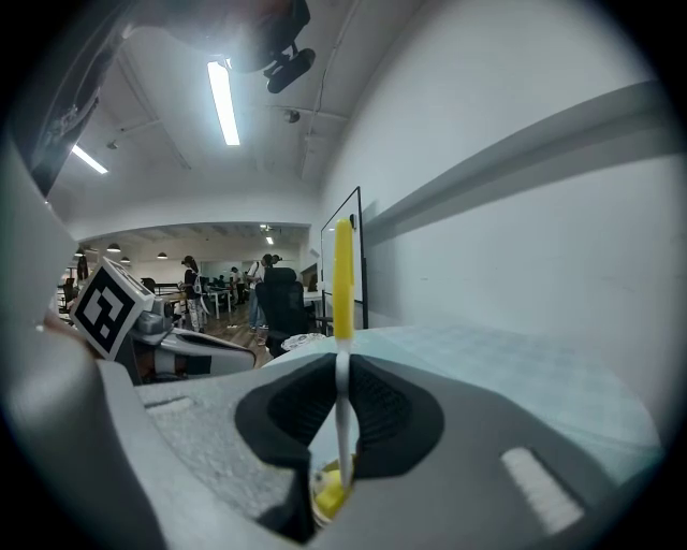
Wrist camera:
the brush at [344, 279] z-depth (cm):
10.9
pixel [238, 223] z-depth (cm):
295.5
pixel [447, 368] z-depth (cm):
36.7
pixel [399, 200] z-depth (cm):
98.4
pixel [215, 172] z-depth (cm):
257.7
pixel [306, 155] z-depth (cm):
251.5
